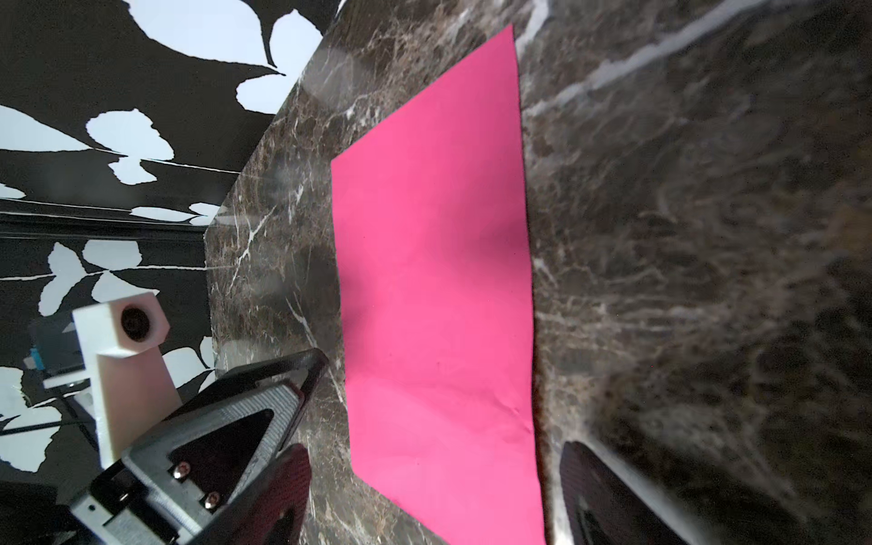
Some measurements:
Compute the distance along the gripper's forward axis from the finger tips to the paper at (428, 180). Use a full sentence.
The fingertips would draw level with the paper at (428, 180) after a forward move of 9.2 cm.
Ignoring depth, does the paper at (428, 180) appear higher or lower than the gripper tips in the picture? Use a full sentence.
The paper at (428, 180) is higher in the picture.
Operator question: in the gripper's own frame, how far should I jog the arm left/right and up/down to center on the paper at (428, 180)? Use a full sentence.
Aligning the claw with the paper at (428, 180) in the gripper's own frame takes 0.3 cm to the left and 6.1 cm up.
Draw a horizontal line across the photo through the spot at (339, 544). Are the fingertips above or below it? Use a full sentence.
In the photo, the fingertips are above the spot at (339, 544).
